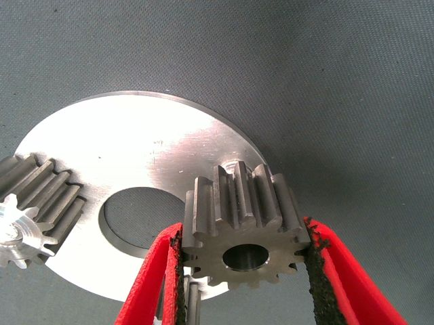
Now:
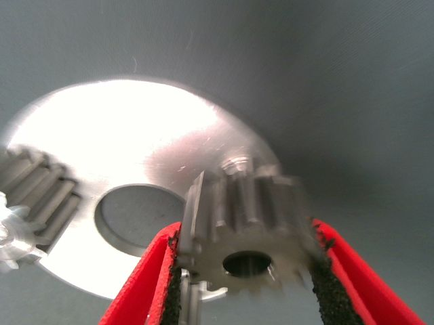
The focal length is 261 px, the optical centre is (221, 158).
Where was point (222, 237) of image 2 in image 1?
moved
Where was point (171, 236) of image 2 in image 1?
on the gripper
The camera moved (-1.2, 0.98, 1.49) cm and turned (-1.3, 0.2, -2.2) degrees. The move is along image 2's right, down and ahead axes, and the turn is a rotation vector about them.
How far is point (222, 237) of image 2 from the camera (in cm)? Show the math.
Same point in image 1: it moved, so can't triangulate
Depth ≈ 7.1 cm
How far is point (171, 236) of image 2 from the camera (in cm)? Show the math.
Same point in image 1: it moves with the camera, so can't triangulate
Depth ≈ 8.2 cm
